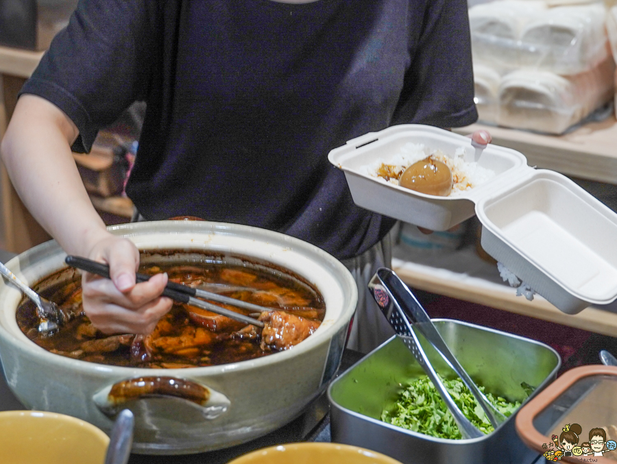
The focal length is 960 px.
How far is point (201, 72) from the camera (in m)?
1.125
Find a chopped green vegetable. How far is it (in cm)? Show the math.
Position in the image: (436, 411)
Opposite edges: (381, 414), (519, 406)
Size in the image = √((519 − 381)² + (414 − 406)²) = 138 px
Real size ≈ 12.4 cm
Distance from the camera = focal length × real size ÷ size in the image = 960 × 12.4 ÷ 138 = 86.3 cm
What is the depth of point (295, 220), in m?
1.194
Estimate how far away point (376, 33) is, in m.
1.146
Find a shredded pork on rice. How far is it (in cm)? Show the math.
Position in the image: (419, 153)
Opposite edges: (360, 167), (493, 173)
Size in the image = √((493 − 360)² + (173 − 167)²) = 133 px
Real size ≈ 15.3 cm
Distance from the camera = focal length × real size ÷ size in the image = 960 × 15.3 ÷ 133 = 110.4 cm
